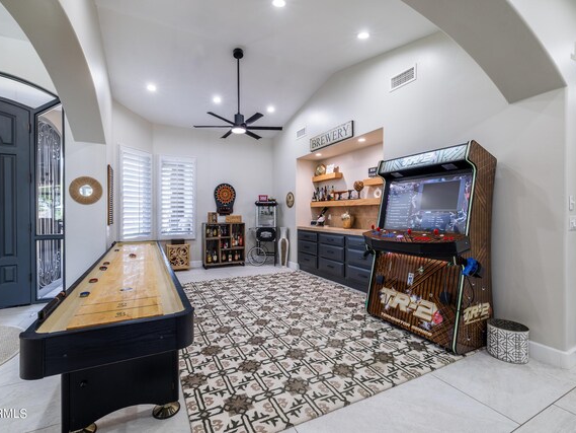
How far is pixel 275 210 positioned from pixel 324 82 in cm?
319

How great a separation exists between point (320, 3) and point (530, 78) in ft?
7.49

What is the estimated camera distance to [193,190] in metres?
6.78

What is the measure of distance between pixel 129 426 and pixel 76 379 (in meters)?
0.48

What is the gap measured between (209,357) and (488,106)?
12.2ft

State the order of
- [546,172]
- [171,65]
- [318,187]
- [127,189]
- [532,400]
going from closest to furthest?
[532,400] → [546,172] → [171,65] → [127,189] → [318,187]

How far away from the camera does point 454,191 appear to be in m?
2.86

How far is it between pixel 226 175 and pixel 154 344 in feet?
20.1

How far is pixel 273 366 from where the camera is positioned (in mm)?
2401

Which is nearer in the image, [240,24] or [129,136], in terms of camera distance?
[240,24]

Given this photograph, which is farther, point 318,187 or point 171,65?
point 318,187

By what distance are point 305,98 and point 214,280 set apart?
4.21 m

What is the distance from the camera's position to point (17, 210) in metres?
3.83

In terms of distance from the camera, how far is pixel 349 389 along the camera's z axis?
2.11 meters

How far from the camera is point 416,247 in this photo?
265 centimetres

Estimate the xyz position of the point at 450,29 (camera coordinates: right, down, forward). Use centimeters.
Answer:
(131, -151, 231)

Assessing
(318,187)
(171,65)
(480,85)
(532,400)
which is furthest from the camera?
(318,187)

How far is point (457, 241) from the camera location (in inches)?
94.7

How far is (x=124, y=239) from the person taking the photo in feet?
17.6

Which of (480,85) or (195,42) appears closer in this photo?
(480,85)

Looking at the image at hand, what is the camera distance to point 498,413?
6.24ft

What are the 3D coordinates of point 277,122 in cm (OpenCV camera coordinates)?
(-26, -231, 686)

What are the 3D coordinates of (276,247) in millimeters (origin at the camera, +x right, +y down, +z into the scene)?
(-299, 812, 7213)
